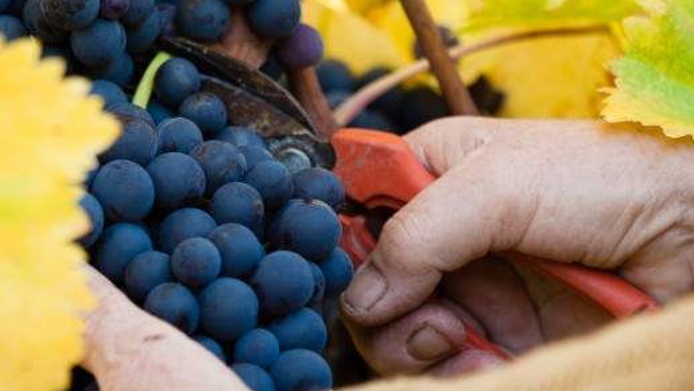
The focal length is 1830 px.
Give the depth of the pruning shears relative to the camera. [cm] 54.8 centimetres
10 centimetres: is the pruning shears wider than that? no
